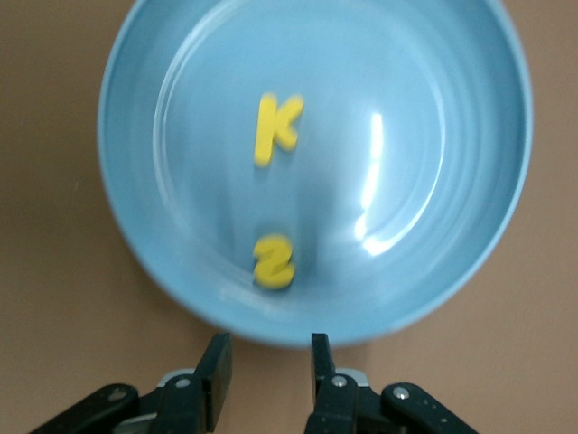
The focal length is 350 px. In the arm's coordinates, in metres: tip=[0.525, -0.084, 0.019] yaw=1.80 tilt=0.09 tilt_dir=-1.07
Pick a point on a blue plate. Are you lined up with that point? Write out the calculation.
Blue plate: at (392, 198)
Going straight down, the gripper lands at: (271, 349)
Gap right in the picture ≈ 0.061 m
Gap up in the picture ≈ 0.071 m
Picture right, in the arm's axes = (cos(yaw), sin(yaw)) = (cos(1.80), sin(1.80)) = (-0.227, 0.974)
Picture up, in the arm's axes = (-sin(yaw), cos(yaw)) = (-0.974, -0.227)
Move = gap right · picture right + gap up · picture up = 0.061 · (-0.227, 0.974) + 0.071 · (-0.974, -0.227) = (-0.083, 0.043) m
Goal = tip + move = (0.525, -0.084) + (-0.083, 0.043) = (0.442, -0.041) m
Length of the move = √((-0.083)² + 0.043²) = 0.093 m
Lined up (within 0.02 m)? 0.093 ≥ 0.02, so no
